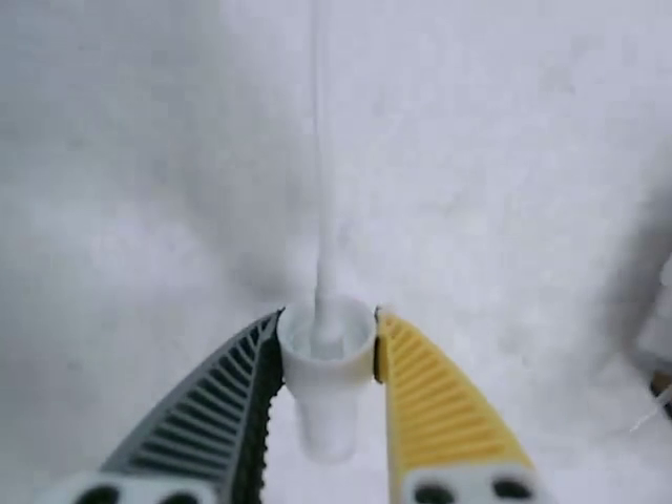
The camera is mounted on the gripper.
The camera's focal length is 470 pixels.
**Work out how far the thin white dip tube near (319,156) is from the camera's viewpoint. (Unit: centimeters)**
13.3 cm

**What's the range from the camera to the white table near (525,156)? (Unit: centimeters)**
13.4 cm

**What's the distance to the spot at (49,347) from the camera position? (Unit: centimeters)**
16.1 cm

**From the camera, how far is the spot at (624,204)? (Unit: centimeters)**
14.1 cm

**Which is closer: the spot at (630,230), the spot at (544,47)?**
the spot at (544,47)

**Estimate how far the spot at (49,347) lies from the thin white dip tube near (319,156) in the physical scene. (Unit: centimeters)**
11.3 cm

